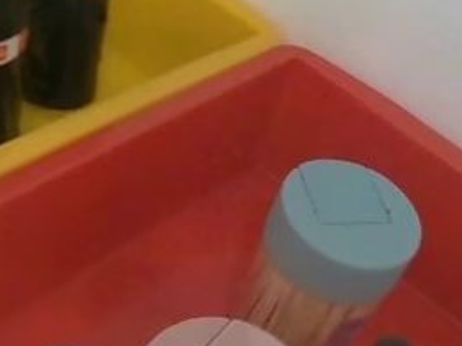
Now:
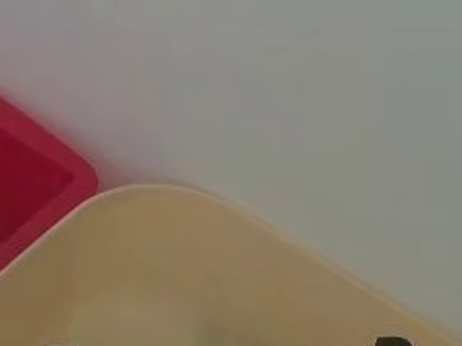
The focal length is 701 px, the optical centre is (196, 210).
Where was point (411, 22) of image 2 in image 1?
out of view
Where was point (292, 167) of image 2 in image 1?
out of view
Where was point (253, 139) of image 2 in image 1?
out of view
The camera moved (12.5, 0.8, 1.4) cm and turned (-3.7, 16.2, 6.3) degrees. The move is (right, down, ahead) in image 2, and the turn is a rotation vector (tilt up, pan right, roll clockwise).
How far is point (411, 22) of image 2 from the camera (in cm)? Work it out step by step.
Same point in image 1: out of view, so can't triangulate
Depth ~ 21.2 cm
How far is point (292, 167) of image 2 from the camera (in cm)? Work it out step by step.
Same point in image 1: out of view, so can't triangulate
Depth ~ 26.4 cm
